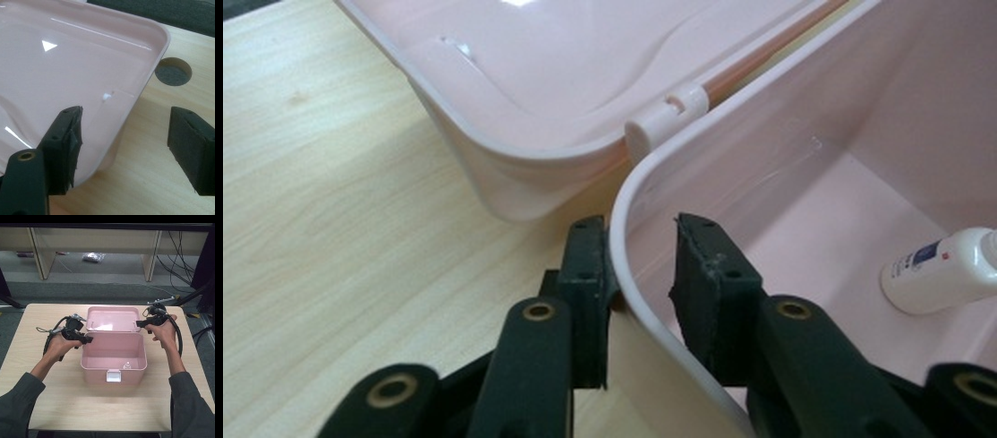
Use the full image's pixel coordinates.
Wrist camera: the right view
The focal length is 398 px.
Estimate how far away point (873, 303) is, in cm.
21.6
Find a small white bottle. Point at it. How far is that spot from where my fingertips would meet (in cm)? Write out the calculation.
Where the fingertips would meet: pixel (643, 245), depth ≈ 11.4 cm
Small white bottle: pixel (939, 267), depth ≈ 18.6 cm
Ahead = object depth - fingertip depth = 18.6 - 11.4 = 7.2 cm
Right of the fingertips ≈ 14.6 cm
Down from the fingertips ≈ 1.5 cm
Straight-line distance = √(ahead² + right² + down²) = √(7.2² + 14.6² + 1.5²) = 16.3 cm
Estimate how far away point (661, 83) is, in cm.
12.8
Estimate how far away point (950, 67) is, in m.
0.195
